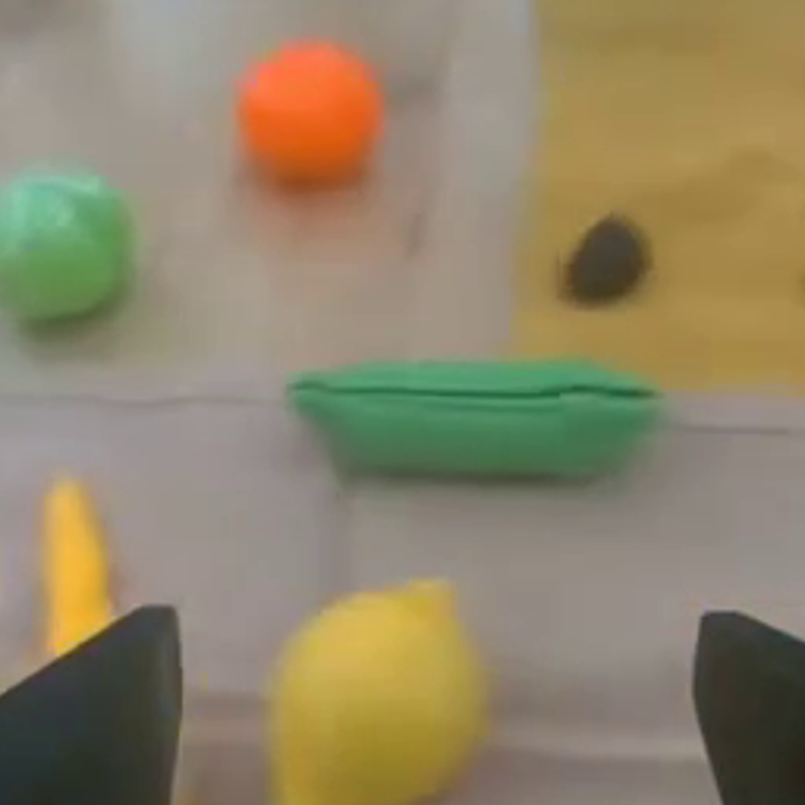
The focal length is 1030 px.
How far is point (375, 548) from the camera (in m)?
0.269
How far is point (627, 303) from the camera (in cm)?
32.0
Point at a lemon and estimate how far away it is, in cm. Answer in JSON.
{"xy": [375, 712], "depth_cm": 20.1}
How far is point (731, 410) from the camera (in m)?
0.290
